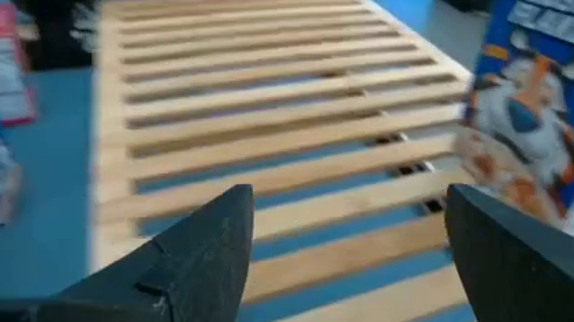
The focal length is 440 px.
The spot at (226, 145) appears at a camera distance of 24.0 cm.
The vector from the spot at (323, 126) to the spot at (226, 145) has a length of 5.7 cm.
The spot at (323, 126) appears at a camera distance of 25.6 cm.
